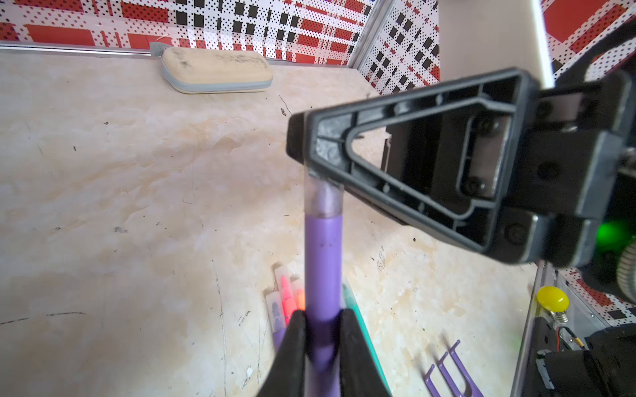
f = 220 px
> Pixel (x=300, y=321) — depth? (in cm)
about 8.0 cm
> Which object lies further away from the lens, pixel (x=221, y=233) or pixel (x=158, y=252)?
pixel (x=221, y=233)
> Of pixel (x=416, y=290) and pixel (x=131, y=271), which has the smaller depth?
pixel (x=131, y=271)
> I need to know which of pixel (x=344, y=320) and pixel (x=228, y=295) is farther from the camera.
pixel (x=228, y=295)
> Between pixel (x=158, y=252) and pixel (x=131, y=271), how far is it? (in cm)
about 2.5 cm
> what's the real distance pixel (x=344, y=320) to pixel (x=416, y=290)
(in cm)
about 31.0 cm
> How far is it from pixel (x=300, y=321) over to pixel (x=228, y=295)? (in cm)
about 18.8 cm
